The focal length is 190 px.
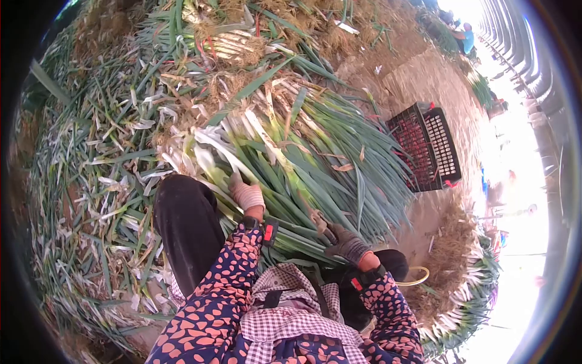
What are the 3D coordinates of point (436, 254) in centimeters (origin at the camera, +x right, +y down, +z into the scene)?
(107.8, 53.7, 97.7)

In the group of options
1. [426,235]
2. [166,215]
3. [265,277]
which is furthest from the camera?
[426,235]

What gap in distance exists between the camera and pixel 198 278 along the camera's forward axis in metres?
0.289

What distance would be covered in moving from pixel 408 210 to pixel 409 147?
398 mm

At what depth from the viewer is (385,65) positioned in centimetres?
119.0

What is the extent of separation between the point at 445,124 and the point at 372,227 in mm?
869

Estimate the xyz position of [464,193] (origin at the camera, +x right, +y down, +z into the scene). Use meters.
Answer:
(1.817, 0.131, 1.300)

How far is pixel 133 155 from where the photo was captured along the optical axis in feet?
1.943

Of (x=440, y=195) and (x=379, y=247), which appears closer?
(x=379, y=247)

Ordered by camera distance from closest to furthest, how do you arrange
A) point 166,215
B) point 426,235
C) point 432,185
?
point 166,215 < point 432,185 < point 426,235

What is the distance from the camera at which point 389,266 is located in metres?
0.483

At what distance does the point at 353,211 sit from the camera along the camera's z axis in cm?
75.2

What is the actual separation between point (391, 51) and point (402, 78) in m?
0.374

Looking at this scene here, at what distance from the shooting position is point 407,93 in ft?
3.988

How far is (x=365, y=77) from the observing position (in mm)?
1083

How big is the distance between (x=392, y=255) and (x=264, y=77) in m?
0.785

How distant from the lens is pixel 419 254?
1.014 m

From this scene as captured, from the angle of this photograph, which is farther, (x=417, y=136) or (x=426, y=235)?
(x=426, y=235)

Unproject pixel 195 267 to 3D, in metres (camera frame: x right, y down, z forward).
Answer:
(-0.176, 0.162, 0.289)

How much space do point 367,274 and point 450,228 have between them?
1244 mm

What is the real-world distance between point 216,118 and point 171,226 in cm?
45.5

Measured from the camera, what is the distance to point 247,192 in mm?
488
